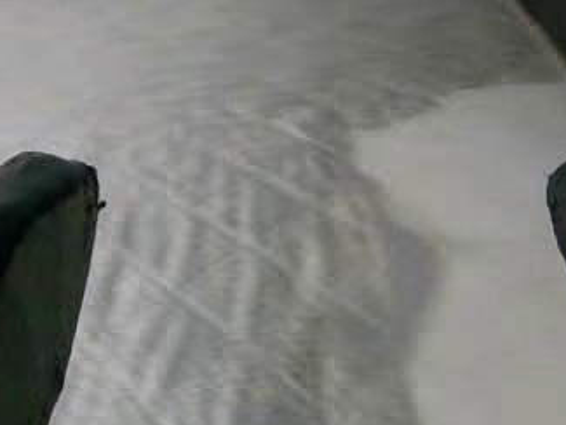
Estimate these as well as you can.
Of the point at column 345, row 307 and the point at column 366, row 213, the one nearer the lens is the point at column 345, row 307.
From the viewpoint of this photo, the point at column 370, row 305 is 0.641 m away.
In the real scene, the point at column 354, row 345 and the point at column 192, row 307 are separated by 0.149 m, point to point.
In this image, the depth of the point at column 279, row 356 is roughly 0.599 m.
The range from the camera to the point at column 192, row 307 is 0.651 m.
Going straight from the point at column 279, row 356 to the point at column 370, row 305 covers 0.096 m.
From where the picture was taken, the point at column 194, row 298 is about 0.659 m away.
